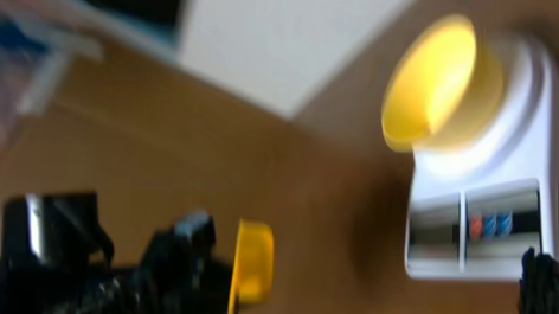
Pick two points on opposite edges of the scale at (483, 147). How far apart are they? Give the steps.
True size ~ 20.2 cm
Edge pixels: (470, 22), (472, 278)
Size in pixels = sqrt((472 - 470)**2 + (278 - 22)**2) = 256 px
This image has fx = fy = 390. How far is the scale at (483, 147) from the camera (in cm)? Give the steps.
Depth = focal length * true size / size in pixels = 390 * 20.2 / 256 = 30.8 cm
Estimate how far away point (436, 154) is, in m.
0.356
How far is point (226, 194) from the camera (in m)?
1.042
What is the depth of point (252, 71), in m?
1.008
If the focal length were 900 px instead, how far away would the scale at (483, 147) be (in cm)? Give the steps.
Depth = focal length * true size / size in pixels = 900 * 20.2 / 256 = 71.0 cm
